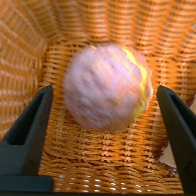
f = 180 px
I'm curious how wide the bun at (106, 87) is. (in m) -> 0.07
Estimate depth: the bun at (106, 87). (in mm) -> 125
